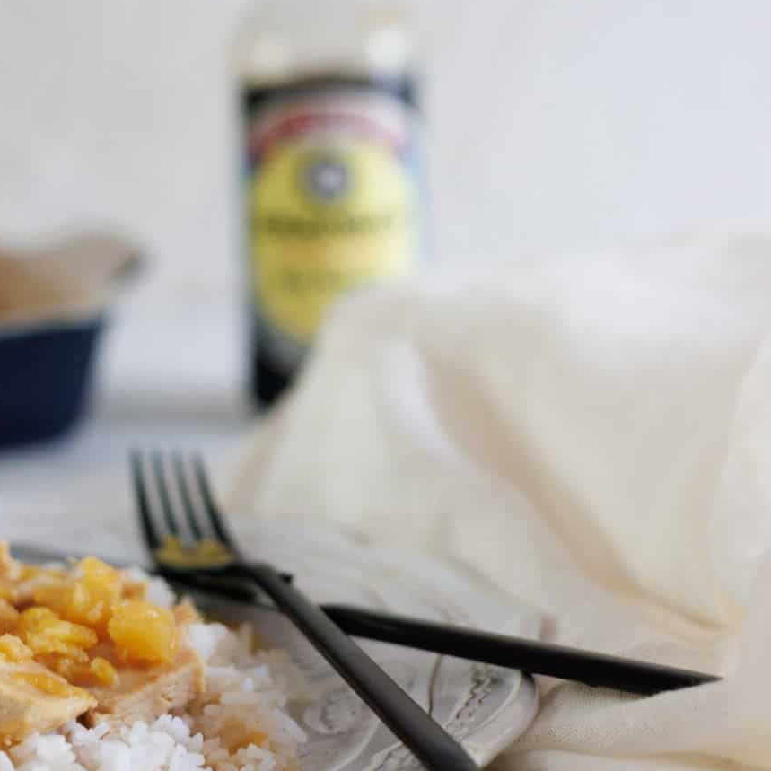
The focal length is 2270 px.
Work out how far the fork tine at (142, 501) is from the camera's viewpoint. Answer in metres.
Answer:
0.694
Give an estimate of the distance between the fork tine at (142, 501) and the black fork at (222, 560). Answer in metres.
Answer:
0.058
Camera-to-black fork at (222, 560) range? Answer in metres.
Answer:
0.643
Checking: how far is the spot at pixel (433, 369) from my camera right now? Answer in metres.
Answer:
0.761
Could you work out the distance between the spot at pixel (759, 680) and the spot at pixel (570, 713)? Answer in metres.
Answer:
0.047
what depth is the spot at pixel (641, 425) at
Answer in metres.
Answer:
0.659
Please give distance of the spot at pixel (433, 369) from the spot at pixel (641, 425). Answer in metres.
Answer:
0.115
